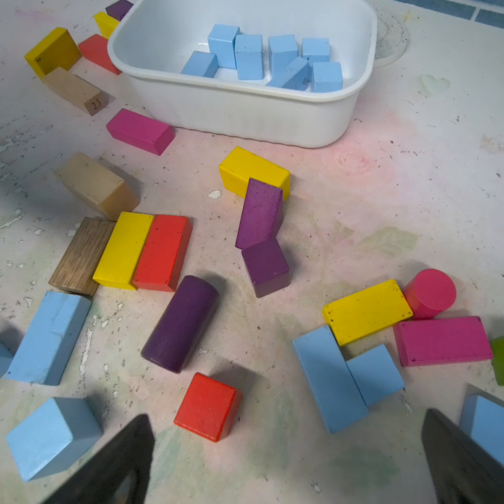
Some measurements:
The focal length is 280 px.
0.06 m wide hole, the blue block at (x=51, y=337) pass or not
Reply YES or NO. YES
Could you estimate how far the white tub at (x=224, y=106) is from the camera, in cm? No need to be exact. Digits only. 26
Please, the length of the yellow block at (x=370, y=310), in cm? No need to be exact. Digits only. 6
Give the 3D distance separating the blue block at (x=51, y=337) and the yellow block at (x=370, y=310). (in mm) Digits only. 232
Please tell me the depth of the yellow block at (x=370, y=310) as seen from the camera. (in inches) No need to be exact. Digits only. 8
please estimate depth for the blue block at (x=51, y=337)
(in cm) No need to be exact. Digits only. 20
